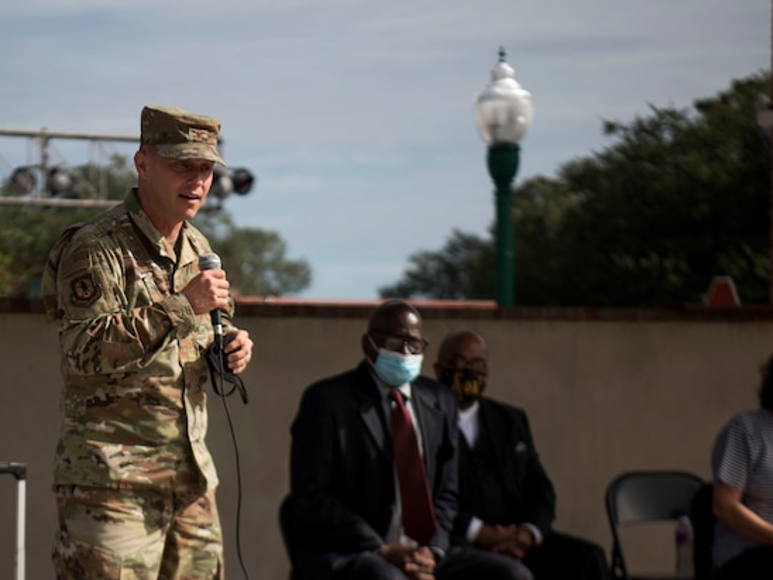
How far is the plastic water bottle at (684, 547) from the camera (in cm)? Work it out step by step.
Edges: (683, 516), (684, 578)
Real span ~ 29.0 cm
Apparent span = sqrt((684 - 683)**2 + (578 - 516)**2) = 62 px
Focal length ~ 1720 px
Depth = focal length * real span / apparent span = 1720 * 29.0 / 62 = 804.5 cm
